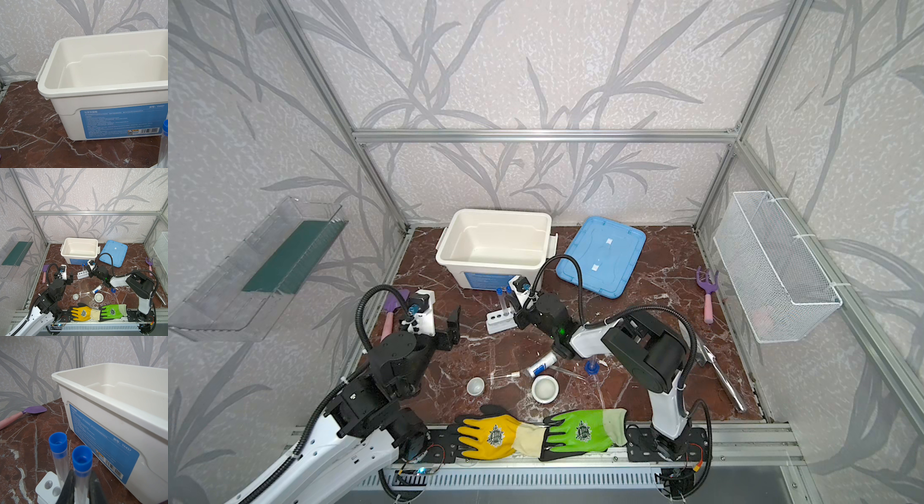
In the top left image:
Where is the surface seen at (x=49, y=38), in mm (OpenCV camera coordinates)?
(-123, -155, 612)

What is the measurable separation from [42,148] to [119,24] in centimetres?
46.0

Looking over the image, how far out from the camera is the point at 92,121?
34.7 cm

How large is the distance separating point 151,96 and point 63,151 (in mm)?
242

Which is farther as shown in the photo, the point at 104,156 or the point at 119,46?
the point at 119,46

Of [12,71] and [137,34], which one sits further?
[12,71]

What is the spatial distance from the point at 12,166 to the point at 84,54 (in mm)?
326

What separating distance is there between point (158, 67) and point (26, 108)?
1.414 ft

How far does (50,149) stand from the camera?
1.322ft

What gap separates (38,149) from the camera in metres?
0.409

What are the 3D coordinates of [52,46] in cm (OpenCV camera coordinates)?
(-11.5, -13.3, 62.8)

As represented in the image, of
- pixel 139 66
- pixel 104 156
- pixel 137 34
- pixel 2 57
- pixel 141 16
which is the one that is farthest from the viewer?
pixel 2 57

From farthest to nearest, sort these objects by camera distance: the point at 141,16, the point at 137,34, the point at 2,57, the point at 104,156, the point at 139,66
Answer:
the point at 2,57
the point at 141,16
the point at 139,66
the point at 137,34
the point at 104,156

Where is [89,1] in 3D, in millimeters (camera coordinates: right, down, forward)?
(20, -255, 547)

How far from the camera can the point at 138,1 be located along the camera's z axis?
21.58 inches

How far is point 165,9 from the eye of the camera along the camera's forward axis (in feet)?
1.847

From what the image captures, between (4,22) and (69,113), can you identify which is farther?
(4,22)

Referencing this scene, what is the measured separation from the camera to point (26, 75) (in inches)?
27.28

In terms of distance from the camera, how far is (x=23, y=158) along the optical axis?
0.396m

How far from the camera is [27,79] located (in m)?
0.673

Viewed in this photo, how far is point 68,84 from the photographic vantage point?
1.517 ft

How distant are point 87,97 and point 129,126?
12.7 centimetres
